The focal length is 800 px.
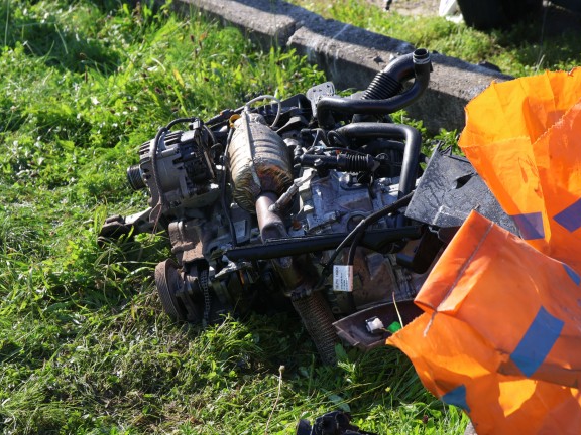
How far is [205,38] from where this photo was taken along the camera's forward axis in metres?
5.93

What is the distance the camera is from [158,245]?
4.40m

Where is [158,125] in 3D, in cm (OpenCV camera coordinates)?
(-86, -60, 528)

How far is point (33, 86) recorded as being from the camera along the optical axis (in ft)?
19.3

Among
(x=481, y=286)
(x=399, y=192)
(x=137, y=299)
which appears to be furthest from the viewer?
(x=137, y=299)

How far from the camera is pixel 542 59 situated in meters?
5.25

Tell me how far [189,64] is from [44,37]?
153 cm

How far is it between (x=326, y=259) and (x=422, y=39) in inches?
116

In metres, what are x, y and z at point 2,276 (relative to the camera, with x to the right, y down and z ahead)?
(-1.54, 0.32, 4.33)

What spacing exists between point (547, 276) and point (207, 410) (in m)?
1.72

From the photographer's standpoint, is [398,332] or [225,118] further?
[225,118]

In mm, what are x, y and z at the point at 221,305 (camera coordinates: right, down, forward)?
(-332, 424, 3872)

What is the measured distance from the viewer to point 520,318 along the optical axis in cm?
226

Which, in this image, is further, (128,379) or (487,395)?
(128,379)

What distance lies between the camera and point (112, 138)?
5.34 metres

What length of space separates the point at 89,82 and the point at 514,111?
3.73 metres

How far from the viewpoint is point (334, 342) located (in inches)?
140

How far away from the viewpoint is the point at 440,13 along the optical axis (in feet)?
20.7

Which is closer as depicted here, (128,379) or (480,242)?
(480,242)

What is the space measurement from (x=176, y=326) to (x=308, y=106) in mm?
1359

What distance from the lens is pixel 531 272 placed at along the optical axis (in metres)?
2.34

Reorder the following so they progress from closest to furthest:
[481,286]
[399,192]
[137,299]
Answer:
[481,286] → [399,192] → [137,299]

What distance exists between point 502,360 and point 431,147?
2.53 meters
